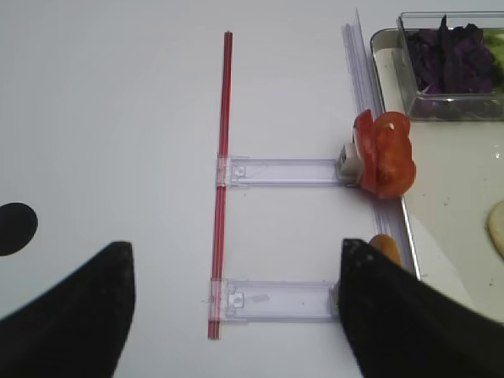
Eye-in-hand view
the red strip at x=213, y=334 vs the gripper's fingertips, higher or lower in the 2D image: lower
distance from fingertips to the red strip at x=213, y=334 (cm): 28.4
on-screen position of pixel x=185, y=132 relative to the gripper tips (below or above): above
